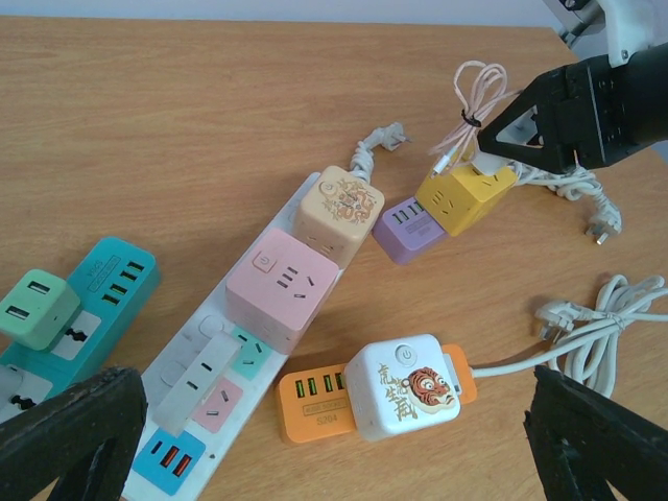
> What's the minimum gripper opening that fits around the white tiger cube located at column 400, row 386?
7 centimetres.
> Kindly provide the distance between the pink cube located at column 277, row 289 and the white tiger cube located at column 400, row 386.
10 centimetres.
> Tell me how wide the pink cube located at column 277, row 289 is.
6 centimetres.
